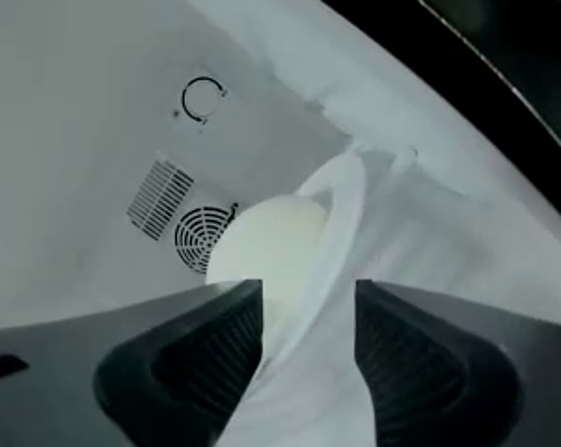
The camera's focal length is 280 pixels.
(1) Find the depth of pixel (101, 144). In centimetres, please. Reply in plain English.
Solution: Relative to the camera, pixel (101, 144) sits at a depth of 27.9 cm.
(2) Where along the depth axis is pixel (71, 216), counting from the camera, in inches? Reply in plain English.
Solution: The distance between the lens and pixel (71, 216) is 12.3 in.
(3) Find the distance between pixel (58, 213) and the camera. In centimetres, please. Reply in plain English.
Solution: The z-distance from the camera to pixel (58, 213) is 31.2 cm.
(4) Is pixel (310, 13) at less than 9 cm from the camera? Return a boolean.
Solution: true
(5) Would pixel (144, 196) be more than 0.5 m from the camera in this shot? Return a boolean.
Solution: false
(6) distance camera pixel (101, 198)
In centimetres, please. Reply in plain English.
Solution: Relative to the camera, pixel (101, 198) sits at a depth of 30.3 cm.
